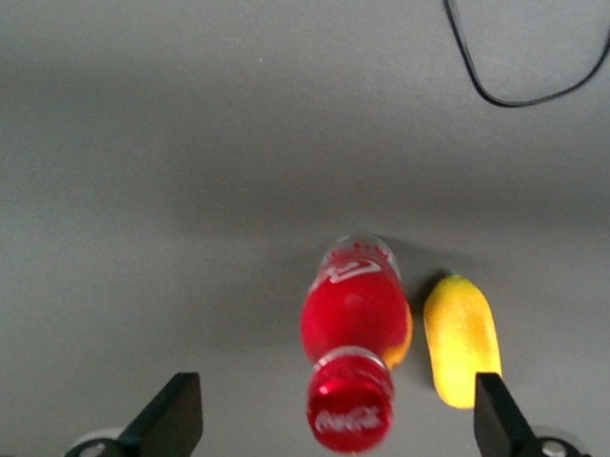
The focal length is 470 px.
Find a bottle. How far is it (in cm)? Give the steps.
Location: (357, 318)
Opposite edges: (304, 348), (409, 339)
Span in pixels = √((409 - 304)² + (348 - 339)²) = 105 px
Physical span ≈ 4.7 cm
Depth = focal length · physical span / span in pixels = 470 · 4.7 / 105 = 21.0 cm
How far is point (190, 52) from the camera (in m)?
0.302
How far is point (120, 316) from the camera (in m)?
0.323
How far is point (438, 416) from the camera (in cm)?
33.3
